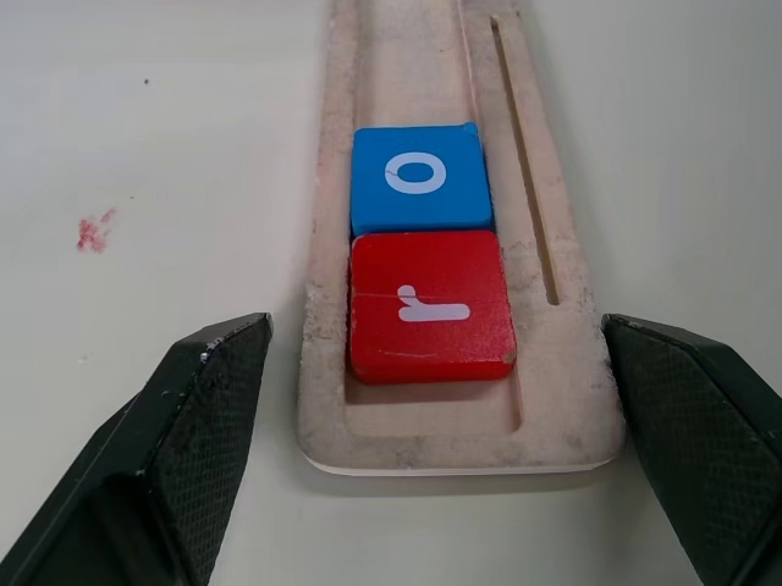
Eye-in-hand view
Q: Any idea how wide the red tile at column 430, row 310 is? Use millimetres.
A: Roughly 29 millimetres.
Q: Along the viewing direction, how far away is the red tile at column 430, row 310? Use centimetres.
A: Roughly 9.0 centimetres.
